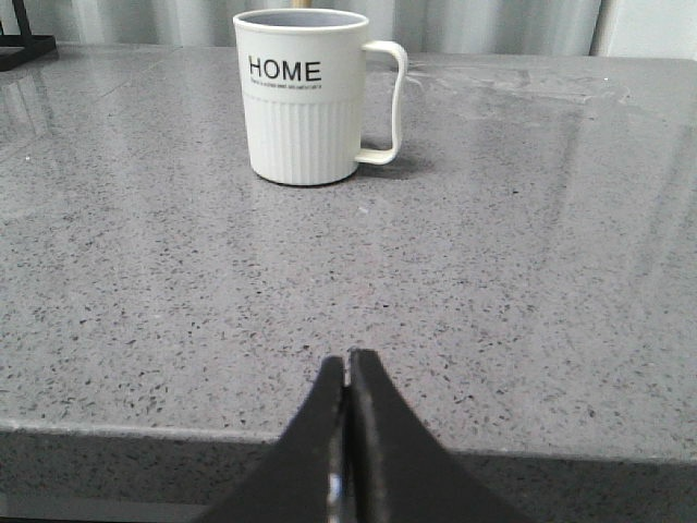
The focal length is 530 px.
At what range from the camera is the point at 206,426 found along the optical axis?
18.4 cm

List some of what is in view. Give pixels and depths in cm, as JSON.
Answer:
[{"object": "cup", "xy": [306, 96], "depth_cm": 31.8}]

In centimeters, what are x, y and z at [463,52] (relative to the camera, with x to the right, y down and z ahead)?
(16.5, -27.4, 75.3)

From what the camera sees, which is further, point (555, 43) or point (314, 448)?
point (555, 43)

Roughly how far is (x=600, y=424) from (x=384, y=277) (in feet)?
0.368

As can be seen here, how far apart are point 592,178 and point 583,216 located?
6.4cm

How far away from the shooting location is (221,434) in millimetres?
182

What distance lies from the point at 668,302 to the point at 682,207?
11.8 centimetres

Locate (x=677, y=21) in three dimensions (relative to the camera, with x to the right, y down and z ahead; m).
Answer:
(0.433, -0.296, 0.702)

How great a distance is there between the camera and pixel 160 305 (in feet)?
0.785

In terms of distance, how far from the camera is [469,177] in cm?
37.1

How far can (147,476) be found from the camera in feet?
0.610

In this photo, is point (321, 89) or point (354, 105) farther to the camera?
point (354, 105)

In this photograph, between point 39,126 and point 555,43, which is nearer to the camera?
point 39,126

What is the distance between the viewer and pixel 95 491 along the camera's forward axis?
0.620 ft

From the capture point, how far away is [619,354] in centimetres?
21.9

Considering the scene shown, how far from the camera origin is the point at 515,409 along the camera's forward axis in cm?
19.4

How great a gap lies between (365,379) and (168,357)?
0.136 metres
